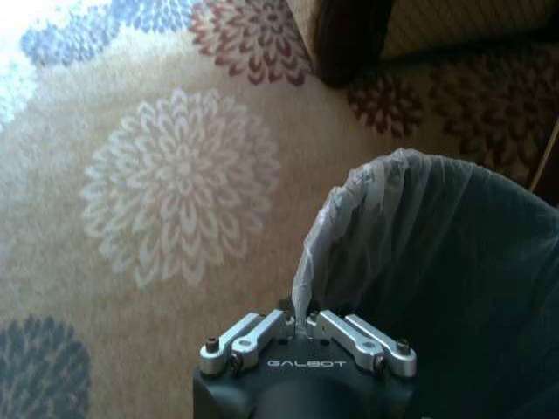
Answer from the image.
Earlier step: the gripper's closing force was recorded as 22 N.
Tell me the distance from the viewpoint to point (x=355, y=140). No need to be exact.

794mm

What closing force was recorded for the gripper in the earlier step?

22 N

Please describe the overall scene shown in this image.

A black and silver gripper is seen from above at the edge of a dark container lined with a translucent plastic bag. Beneath it lies a beige carpet decorated with floral motifs in white, blue-grey and dark red. Part of a dark piece of furniture is visible at the top, and the upper left corner is brightly lit.

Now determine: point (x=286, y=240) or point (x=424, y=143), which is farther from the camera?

point (x=424, y=143)

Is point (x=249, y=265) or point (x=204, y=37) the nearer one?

point (x=249, y=265)

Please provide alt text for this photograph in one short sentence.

A robotic gripper is positioned at the rim of a lined bin on a patterned floor.

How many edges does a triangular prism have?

Nine edges

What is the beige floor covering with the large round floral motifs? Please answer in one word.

Carpet

